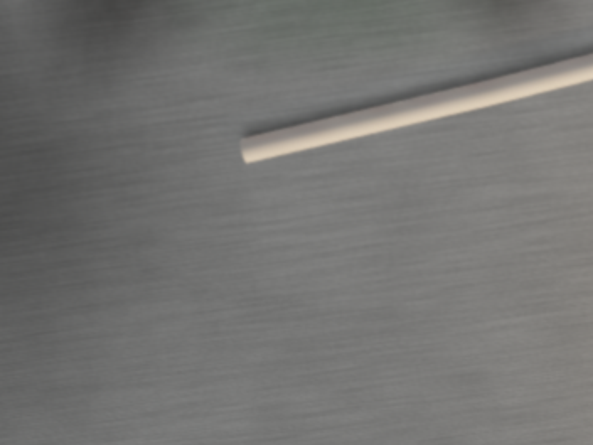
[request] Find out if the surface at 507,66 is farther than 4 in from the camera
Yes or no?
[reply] yes
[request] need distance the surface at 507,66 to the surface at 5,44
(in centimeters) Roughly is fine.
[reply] 8 cm
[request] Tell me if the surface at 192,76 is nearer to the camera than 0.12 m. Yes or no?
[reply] no
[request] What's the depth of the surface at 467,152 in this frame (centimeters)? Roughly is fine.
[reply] 18 cm
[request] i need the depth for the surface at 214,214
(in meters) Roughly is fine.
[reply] 0.19 m
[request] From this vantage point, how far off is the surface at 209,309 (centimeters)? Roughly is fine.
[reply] 19 cm
